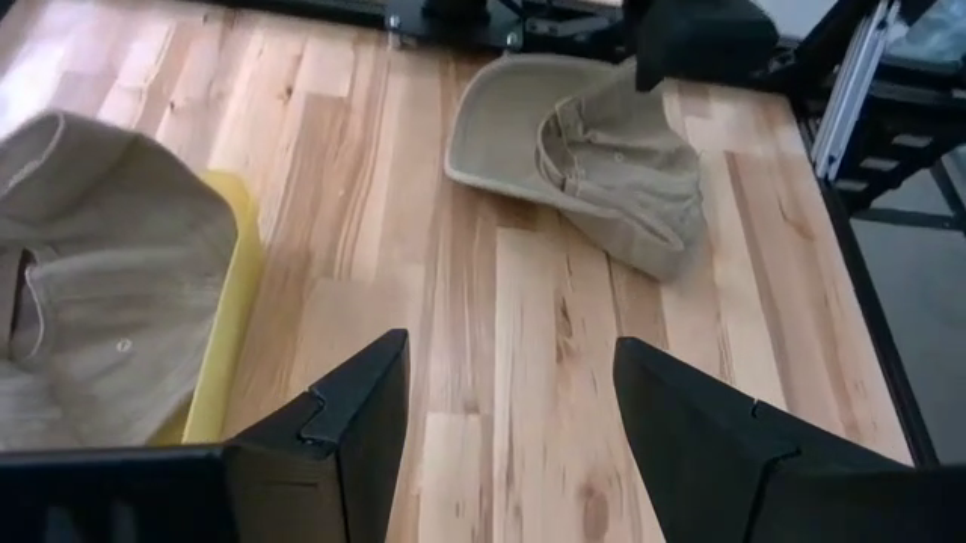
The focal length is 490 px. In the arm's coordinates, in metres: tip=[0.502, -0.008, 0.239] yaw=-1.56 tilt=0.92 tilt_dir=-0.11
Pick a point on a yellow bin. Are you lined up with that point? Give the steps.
Yellow bin: at (192, 427)
Spot straight below the gripper: (446, 503)
Error right in the picture ≈ -0.139 m
Error up in the picture ≈ 0.026 m
Picture right, in the arm's axes = (cos(yaw), sin(yaw)) = (cos(-1.56), sin(-1.56)) = (0.011, -1.000)
Picture up, in the arm's axes = (-sin(yaw), cos(yaw)) = (1.000, 0.011)
Move = error right × picture right + error up × picture up = -0.139 × (0.011, -1.000) + 0.026 × (1.000, 0.011) = (0.024, 0.139) m
Target = tip + move = (0.502, -0.008) + (0.024, 0.139) = (0.526, 0.131) m
Length of the move = √(0.024² + 0.139²) = 0.141 m
Lined up (within 0.02 m)? 0.141 ≥ 0.02, so no
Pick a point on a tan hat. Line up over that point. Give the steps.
Tan hat: at (565, 142)
Spot straight below the gripper: (446, 503)
Error right in the picture ≈ 0.088 m
Error up in the picture ≈ 0.289 m
Picture right, in the arm's axes = (cos(yaw), sin(yaw)) = (cos(-1.56), sin(-1.56)) = (0.011, -1.000)
Picture up, in the arm's axes = (-sin(yaw), cos(yaw)) = (1.000, 0.011)
Move = error right × picture right + error up × picture up = 0.088 × (0.011, -1.000) + 0.289 × (1.000, 0.011) = (0.290, -0.085) m
Target = tip + move = (0.502, -0.008) + (0.290, -0.085) = (0.792, -0.093) m
Length of the move = √(0.290² + (-0.085)²) = 0.302 m
Lined up before the move (within 0.02 m)? 0.302 ≥ 0.02, so no
